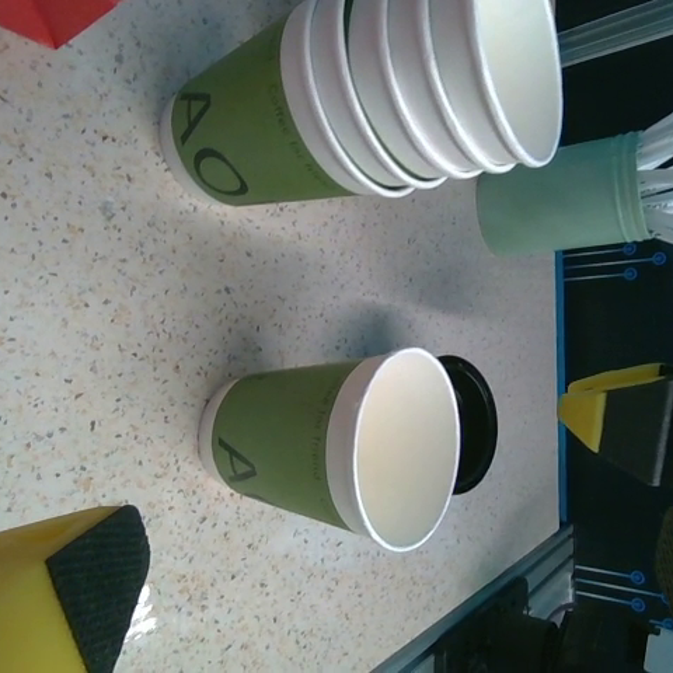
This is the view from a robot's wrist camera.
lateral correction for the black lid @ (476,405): Right
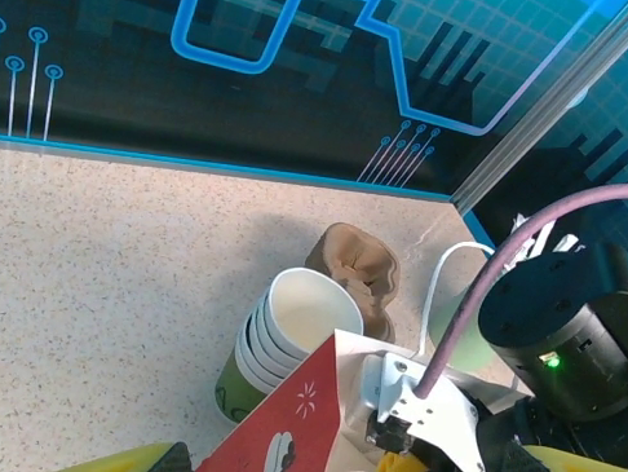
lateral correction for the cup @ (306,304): Left
